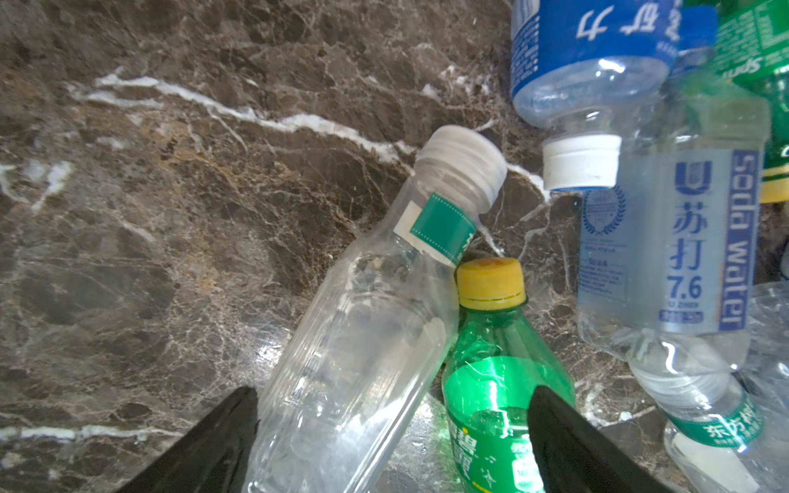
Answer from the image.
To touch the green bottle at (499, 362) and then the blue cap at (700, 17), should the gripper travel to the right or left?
right
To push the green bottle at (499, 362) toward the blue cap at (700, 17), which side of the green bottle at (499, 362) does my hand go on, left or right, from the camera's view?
left
